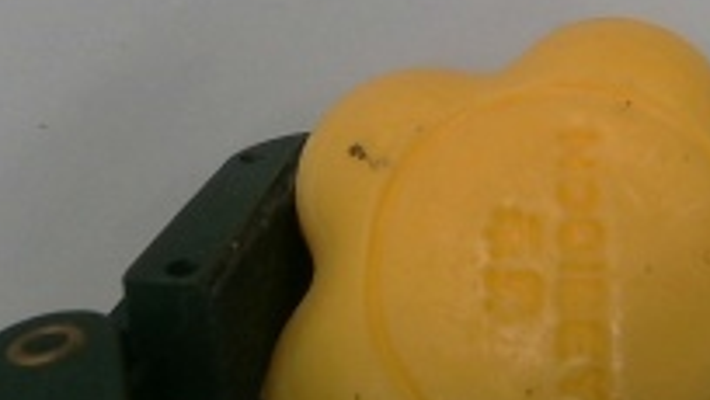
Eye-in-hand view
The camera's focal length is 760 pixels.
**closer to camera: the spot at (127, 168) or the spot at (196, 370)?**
the spot at (196, 370)

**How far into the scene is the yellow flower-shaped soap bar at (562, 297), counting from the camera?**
2.6 inches

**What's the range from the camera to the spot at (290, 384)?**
2.9 inches

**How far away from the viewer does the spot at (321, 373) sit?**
2.8 inches

